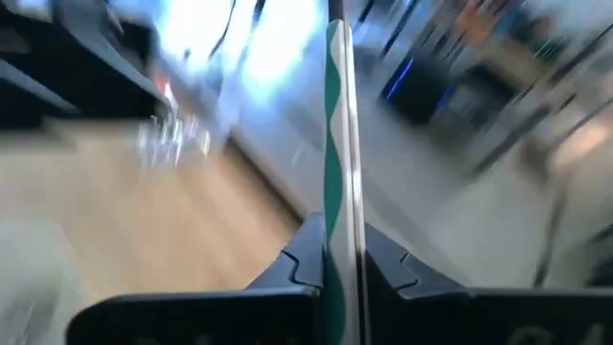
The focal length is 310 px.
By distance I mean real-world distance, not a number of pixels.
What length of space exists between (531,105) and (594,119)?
809 millimetres

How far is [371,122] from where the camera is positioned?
9.075 feet

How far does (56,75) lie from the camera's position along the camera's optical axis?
12.8 centimetres

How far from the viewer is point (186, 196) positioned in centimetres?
41.5

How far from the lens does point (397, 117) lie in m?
2.854

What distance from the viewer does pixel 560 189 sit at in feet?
10.586

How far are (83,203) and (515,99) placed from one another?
125.36 inches

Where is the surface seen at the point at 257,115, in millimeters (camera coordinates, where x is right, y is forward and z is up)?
(-367, 2049, 375)

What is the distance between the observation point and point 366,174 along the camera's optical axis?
7.175 ft

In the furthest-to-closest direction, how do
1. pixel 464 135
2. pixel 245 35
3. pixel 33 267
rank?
pixel 464 135, pixel 245 35, pixel 33 267

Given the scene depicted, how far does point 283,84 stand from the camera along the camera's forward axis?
2.486m

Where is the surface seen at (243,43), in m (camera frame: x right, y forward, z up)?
(-0.581, 2.602, 1.084)

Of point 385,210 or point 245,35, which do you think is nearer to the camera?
point 385,210

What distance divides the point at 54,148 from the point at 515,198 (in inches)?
135.82

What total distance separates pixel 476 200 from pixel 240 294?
2948 millimetres

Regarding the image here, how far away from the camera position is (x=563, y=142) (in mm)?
3108

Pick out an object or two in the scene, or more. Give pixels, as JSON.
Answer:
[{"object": "thin utensil", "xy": [334, 144]}]

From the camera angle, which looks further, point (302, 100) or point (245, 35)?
point (245, 35)
